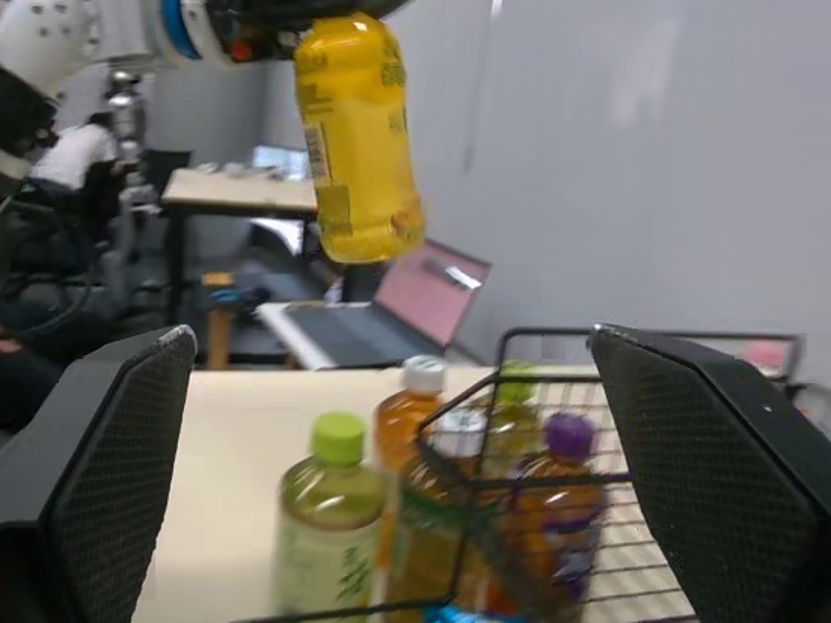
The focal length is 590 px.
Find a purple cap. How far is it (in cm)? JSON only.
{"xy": [570, 433], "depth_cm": 34.1}
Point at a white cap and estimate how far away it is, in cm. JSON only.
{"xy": [424, 373], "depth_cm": 40.8}
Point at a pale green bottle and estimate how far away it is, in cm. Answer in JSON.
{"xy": [334, 498], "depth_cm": 31.6}
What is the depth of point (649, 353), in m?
0.086
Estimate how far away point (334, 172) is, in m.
0.307
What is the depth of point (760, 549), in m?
0.064
